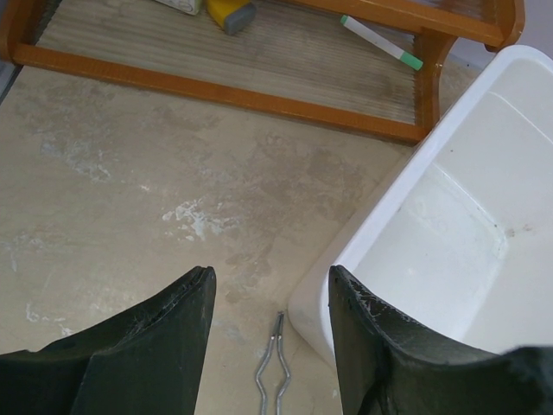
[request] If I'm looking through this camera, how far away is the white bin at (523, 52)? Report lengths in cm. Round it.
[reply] 32 centimetres.
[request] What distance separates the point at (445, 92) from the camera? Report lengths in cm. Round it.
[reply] 52 centimetres.
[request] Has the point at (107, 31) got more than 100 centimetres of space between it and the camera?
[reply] No.
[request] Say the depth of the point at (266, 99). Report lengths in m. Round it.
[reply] 0.43 metres.
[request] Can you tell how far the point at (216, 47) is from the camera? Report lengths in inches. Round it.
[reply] 18 inches.
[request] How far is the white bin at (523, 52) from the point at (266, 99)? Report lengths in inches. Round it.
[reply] 10 inches.
